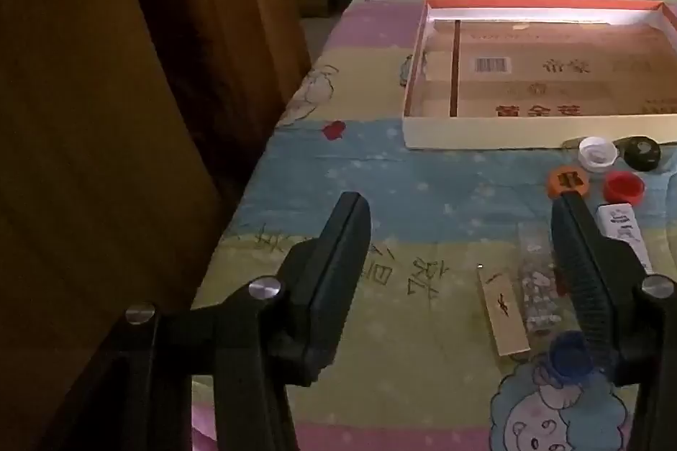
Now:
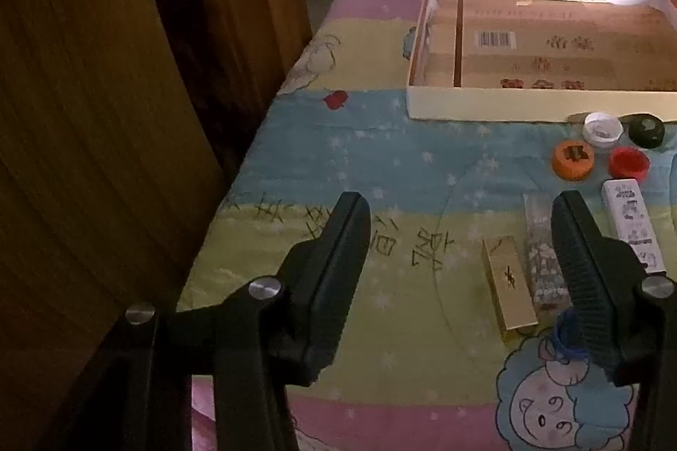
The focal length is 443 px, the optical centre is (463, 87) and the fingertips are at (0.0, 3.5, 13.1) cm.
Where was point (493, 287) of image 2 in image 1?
[486, 315]
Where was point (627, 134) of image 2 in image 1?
[623, 157]
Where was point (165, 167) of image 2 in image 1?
[164, 200]
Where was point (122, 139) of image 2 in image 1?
[120, 175]
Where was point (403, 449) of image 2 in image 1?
out of view
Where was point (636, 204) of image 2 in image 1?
[630, 229]
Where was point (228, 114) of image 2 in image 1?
[226, 146]
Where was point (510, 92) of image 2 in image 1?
[505, 120]
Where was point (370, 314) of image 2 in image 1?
[366, 343]
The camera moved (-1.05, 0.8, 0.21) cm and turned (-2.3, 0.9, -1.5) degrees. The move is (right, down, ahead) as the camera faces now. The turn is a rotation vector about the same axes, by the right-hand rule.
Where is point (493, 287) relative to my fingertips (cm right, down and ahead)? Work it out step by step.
Match in image 1: (486, 315)
Lens distortion: noticeable, but triangulation still works here
Without the rotation = (486, 315) rotated by (2.3, -0.9, 1.5) degrees = (473, 293)
Shift in x = 473 − 493 = -20 px
Pixels from centre = 473 − 463 = 10 px
Depth = (focal length × move right − pixels from centre × move ahead) / shift = (443 × (-1.05) − 10 × 0.21) / (-20) = (-465.15 − 2.1) / (-20) = -467.25 / (-20) = 23.4 cm
Right of the camera ≈ 1.7 cm
Down from the camera ≈ 11.4 cm
Offset = (right, down, depth) − fingertips = (1.7, 11.4, 23.4) − (0.0, 3.5, 13.1) = (1.7, 7.9, 10.3) cm
Between the fingers? no
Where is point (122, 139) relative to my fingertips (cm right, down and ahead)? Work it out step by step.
Match in image 1: (120, 175)
Lens distortion: too large to triangulate
Estimated depth ≈ 19.4 cm
Right of the camera ≈ -19.2 cm
Down from the camera ≈ 2.9 cm
Offset = (right, down, depth) − fingertips = (-19.2, 2.9, 19.4) − (0.0, 3.5, 13.1) = (-19.2, -0.6, 6.3) cm
Between the fingers? no
